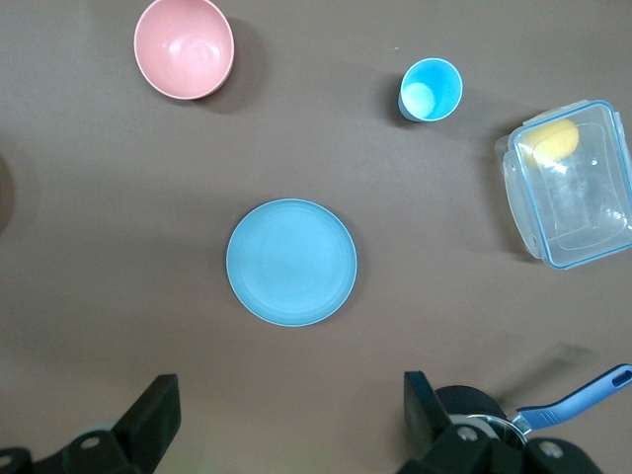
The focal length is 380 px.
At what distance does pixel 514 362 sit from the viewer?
625 mm

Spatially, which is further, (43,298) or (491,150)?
(43,298)

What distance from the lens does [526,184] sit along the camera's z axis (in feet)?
1.676

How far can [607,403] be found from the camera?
62.7 cm

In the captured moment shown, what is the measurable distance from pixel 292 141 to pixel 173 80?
0.634 feet

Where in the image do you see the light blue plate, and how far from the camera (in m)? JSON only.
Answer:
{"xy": [291, 261], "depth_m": 0.606}

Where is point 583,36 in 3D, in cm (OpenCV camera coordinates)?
(38.1, -29.1, 54.5)

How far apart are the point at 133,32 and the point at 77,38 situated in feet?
0.285

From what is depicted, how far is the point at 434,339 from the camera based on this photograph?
62.4cm

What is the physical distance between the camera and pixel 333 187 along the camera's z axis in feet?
1.944

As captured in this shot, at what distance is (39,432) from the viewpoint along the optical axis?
67.2cm

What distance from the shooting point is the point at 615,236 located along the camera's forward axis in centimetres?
52.6

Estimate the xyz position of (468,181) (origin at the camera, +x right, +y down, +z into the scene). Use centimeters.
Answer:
(23.0, -8.8, 58.4)

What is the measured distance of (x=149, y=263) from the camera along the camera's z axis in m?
0.620

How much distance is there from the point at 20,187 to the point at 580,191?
0.845 m

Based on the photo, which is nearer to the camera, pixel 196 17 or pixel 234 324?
pixel 196 17

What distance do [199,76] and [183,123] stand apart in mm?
75

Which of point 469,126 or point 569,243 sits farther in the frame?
point 469,126
